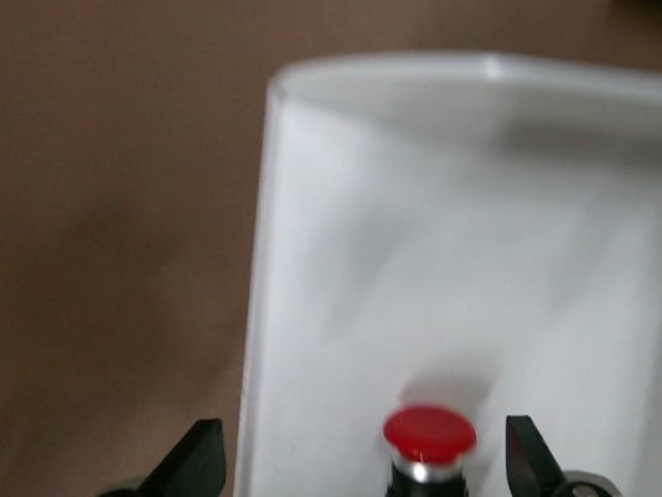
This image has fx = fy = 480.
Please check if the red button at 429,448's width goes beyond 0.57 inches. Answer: Yes
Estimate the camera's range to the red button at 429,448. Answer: Approximately 23.9 centimeters
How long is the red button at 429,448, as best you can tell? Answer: Approximately 4.7 centimeters
